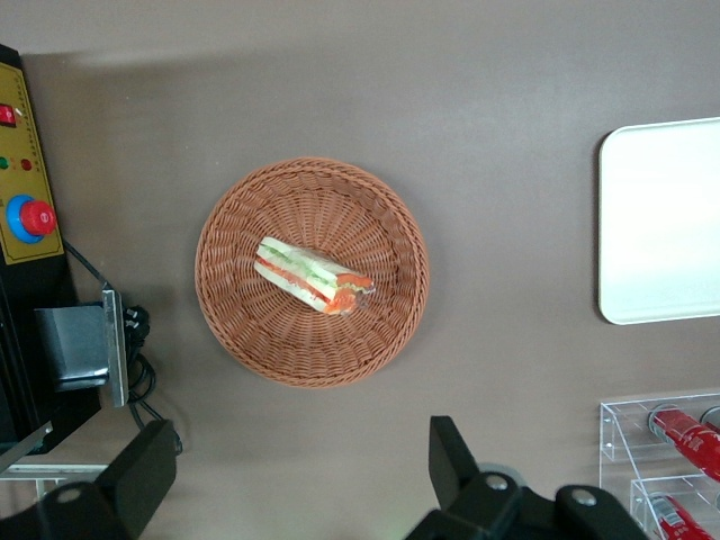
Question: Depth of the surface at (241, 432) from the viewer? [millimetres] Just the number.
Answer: 648

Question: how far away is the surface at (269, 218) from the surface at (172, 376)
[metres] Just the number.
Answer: 0.275

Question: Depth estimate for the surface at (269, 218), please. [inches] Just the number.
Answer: 22.7

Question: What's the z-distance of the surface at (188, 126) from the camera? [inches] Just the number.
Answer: 22.3

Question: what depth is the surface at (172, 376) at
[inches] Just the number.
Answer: 24.9

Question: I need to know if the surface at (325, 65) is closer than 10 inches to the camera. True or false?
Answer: False

